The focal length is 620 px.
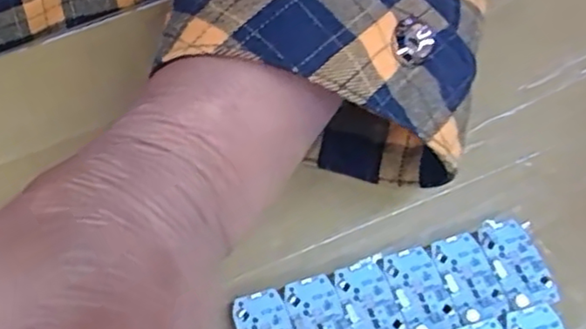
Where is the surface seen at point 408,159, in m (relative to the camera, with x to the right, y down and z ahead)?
(0.041, -0.002, 0.235)

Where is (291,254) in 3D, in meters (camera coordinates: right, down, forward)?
(-0.001, 0.032, 0.225)

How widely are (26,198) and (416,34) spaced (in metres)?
0.124

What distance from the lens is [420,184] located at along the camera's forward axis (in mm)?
231

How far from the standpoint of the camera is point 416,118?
0.192 metres

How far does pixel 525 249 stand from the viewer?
0.773 feet

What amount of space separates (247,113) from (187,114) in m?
0.018

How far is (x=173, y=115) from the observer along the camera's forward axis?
0.162 metres

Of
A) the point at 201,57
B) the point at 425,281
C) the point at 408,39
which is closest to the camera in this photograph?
the point at 201,57

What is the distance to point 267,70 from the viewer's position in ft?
0.566

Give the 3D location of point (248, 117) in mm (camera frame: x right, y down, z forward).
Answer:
(-12, -13, 171)

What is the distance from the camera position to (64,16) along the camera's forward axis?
0.823 ft

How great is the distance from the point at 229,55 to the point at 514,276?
0.424 feet

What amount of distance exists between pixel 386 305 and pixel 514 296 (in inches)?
1.71

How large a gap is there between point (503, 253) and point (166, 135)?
0.135m

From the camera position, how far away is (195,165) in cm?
16.1

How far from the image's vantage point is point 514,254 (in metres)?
0.234

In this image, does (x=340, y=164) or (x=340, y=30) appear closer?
(x=340, y=30)

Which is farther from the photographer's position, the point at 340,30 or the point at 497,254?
the point at 497,254

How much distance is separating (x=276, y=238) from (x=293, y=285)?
17mm

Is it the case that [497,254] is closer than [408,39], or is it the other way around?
[408,39]

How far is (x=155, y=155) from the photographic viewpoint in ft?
0.508

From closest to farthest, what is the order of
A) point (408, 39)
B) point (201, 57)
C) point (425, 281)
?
point (201, 57) → point (408, 39) → point (425, 281)
